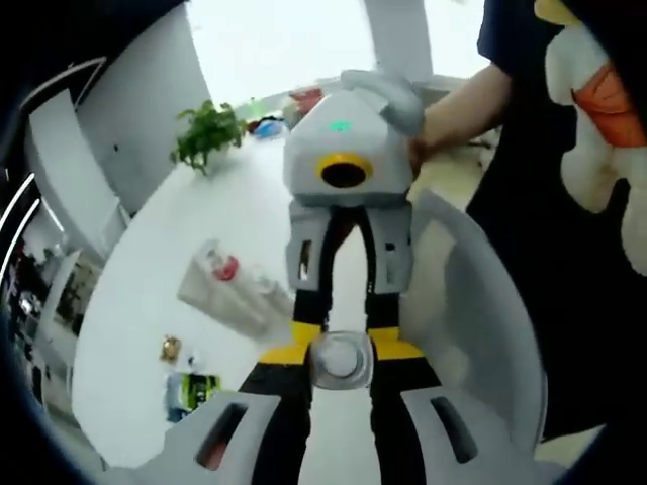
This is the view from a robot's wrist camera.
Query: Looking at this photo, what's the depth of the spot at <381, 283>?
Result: about 13.7 centimeters
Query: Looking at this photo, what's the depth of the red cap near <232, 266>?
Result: about 28.3 centimeters
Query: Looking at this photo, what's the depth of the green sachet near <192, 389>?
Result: about 26.5 centimeters
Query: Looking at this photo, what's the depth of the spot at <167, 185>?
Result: about 100.3 centimeters
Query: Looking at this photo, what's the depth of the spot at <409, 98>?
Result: about 8.9 centimeters
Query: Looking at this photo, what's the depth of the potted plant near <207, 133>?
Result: about 71.2 centimeters
